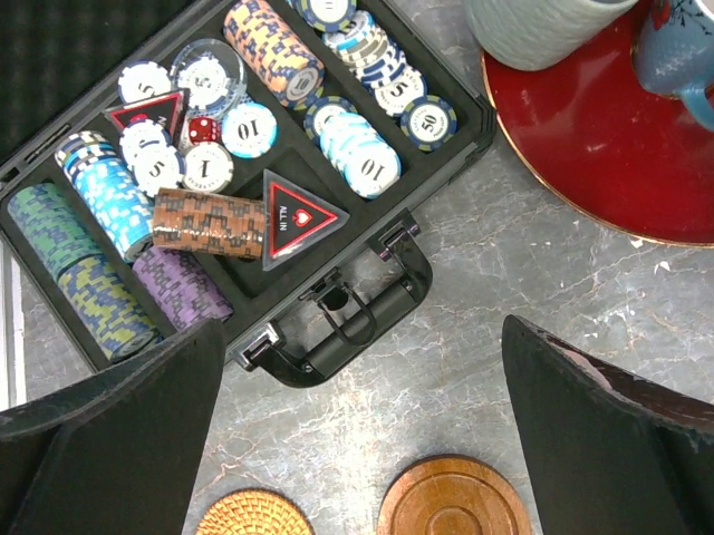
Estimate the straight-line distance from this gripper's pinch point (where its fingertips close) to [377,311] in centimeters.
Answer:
20.0

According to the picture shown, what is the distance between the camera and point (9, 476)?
0.06m

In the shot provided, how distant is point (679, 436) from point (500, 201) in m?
0.32

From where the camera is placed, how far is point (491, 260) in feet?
1.19

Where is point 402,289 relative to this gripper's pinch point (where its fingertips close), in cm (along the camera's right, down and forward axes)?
(3.1, -0.3, 19.8)

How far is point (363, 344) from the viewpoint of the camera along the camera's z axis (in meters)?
0.35

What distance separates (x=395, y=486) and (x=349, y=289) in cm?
14.7

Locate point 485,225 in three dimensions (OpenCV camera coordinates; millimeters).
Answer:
(99, -32, 367)

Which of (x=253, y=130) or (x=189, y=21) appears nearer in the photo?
(x=253, y=130)

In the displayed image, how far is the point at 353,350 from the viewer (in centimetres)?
35.3

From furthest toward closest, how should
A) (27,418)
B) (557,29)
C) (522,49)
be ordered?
(522,49), (557,29), (27,418)

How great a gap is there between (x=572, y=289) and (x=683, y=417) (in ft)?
0.99

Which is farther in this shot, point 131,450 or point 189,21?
point 189,21

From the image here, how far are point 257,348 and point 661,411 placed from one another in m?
0.29

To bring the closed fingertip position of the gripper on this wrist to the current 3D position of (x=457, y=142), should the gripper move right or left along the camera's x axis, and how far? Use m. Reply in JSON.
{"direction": "right", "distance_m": 0.067}

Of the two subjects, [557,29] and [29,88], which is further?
[29,88]

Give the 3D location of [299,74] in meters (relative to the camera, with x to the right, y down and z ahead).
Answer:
(-0.039, -0.131, 0.328)

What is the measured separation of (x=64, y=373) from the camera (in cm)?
39.9

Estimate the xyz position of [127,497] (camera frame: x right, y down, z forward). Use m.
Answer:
(-0.043, 0.043, 0.090)

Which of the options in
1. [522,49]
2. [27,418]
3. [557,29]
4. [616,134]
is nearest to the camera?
[27,418]

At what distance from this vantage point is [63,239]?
339mm

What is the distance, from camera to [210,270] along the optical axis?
13.24 inches

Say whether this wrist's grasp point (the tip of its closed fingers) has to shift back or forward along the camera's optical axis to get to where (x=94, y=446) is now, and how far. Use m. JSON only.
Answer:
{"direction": "back", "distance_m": 0.070}

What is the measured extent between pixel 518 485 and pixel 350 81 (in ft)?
1.03

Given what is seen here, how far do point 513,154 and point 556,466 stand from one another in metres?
0.30

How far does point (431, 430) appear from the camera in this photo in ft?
1.17

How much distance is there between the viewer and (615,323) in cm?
34.7
